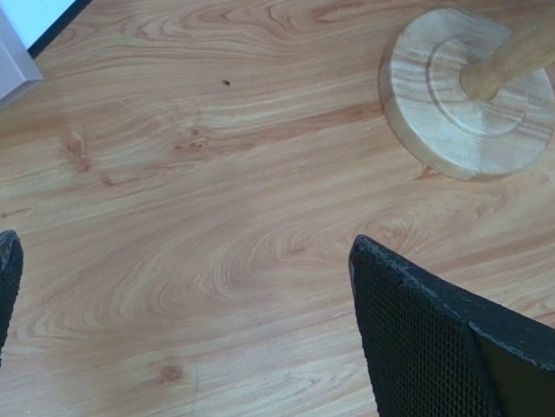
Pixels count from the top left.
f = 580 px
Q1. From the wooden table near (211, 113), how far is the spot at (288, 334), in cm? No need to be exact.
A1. 18 centimeters

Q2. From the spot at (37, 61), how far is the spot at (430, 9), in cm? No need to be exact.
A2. 36 centimeters

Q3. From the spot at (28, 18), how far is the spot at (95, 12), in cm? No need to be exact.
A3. 15 centimeters

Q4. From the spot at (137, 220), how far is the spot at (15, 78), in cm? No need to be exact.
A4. 15 centimeters

